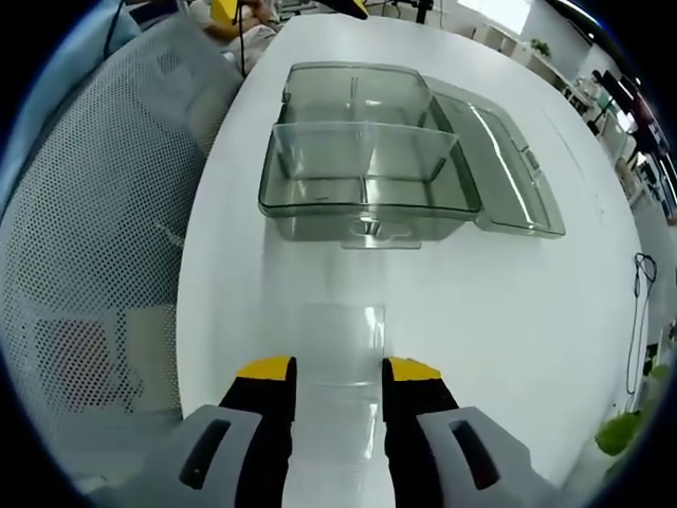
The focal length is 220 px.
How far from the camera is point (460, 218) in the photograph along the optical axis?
0.329 feet

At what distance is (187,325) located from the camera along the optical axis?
0.402 ft

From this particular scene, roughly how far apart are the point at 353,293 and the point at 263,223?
75 mm

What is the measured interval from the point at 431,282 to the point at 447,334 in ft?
0.119

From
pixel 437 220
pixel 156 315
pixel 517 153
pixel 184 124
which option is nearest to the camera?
pixel 437 220

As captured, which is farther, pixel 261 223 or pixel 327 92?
pixel 327 92

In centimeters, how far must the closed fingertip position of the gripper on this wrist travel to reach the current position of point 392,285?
5.5

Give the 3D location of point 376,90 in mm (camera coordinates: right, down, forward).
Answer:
(35, -162, 168)

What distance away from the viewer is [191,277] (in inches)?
5.21

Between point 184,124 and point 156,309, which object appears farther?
point 184,124

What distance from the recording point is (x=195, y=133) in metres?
0.190

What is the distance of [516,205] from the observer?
0.127 meters

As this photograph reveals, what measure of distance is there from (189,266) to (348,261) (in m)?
0.113

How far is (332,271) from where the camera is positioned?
5.35 inches

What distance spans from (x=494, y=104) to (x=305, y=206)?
0.821 feet

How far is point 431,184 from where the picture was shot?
148 millimetres

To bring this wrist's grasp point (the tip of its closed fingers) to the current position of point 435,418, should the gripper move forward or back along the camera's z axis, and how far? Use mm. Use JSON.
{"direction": "back", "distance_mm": 73}

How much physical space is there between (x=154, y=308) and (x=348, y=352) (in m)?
0.151

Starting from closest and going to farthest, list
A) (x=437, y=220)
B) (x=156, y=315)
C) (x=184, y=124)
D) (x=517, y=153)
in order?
(x=437, y=220) < (x=156, y=315) < (x=517, y=153) < (x=184, y=124)

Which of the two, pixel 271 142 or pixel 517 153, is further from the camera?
pixel 517 153

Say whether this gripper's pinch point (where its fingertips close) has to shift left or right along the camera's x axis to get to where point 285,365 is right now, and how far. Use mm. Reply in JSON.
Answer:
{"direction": "left", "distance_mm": 29}

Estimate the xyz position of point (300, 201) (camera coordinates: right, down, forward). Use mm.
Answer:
(-26, -39, 148)

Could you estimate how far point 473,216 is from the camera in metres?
0.099

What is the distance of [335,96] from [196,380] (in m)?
0.266

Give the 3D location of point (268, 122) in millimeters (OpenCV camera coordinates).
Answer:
(-68, -130, 176)

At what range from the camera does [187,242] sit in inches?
5.51

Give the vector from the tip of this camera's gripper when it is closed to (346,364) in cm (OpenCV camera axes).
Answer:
(0.0, -0.1, -0.6)
